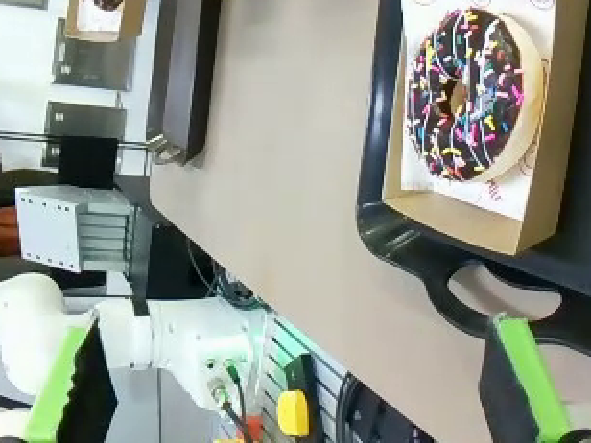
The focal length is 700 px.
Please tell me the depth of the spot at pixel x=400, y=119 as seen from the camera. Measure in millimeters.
The spot at pixel x=400, y=119 sits about 421 millimeters away.

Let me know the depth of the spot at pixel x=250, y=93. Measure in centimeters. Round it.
78 centimeters or so.

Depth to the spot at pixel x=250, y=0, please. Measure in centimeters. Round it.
80 centimeters.

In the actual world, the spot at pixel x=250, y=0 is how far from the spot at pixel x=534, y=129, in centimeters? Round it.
Best guess: 56 centimeters.

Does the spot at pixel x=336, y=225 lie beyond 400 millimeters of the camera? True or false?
True

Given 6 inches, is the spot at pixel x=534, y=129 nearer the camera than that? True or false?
False

